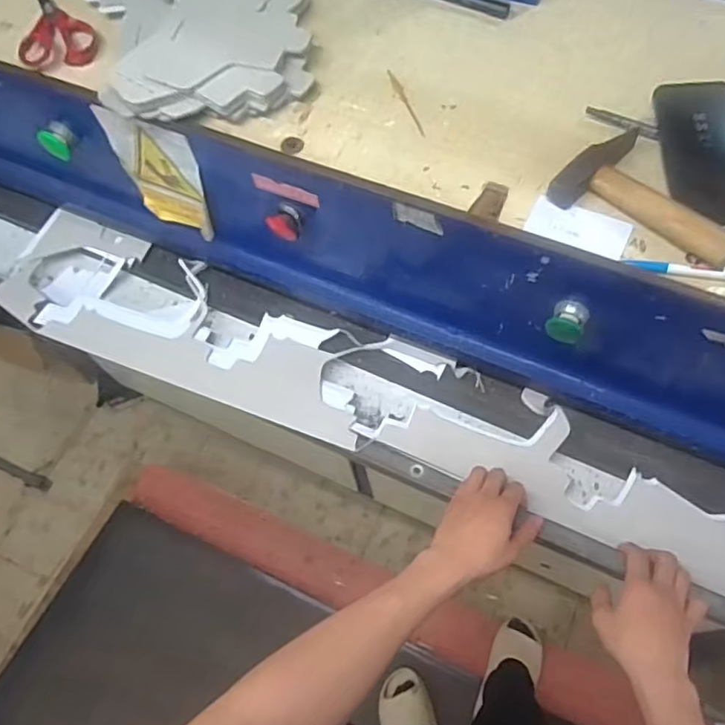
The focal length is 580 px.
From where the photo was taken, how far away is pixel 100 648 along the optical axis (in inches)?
57.62

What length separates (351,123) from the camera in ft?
2.05

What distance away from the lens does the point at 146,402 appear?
6.153 feet

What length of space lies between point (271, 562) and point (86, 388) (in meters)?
0.83

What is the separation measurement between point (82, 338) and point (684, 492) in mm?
783

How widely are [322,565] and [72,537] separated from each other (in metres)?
0.74

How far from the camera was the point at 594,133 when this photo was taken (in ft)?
1.91

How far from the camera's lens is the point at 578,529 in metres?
0.65

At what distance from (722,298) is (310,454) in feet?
4.50

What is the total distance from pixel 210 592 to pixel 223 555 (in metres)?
0.10

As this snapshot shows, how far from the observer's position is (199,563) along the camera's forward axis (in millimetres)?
1554

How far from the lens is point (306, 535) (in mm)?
1572

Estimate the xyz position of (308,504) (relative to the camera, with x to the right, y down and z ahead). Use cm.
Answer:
(-15.7, 42.7, 172.9)

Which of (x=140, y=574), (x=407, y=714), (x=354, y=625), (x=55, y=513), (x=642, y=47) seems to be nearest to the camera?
(x=354, y=625)

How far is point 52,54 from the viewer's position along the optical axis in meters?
0.71

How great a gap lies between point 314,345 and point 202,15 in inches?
15.44

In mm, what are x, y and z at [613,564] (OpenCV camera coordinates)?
(270, 217, 592)

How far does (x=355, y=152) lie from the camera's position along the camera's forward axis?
0.60 meters

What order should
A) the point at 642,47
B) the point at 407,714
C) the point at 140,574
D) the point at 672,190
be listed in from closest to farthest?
the point at 672,190 < the point at 642,47 < the point at 407,714 < the point at 140,574

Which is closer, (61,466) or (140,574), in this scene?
(140,574)

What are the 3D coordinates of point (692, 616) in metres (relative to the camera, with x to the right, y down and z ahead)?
(0.330, 0.254, 0.543)

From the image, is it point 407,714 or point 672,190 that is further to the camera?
point 407,714

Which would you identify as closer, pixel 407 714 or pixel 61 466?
pixel 407 714
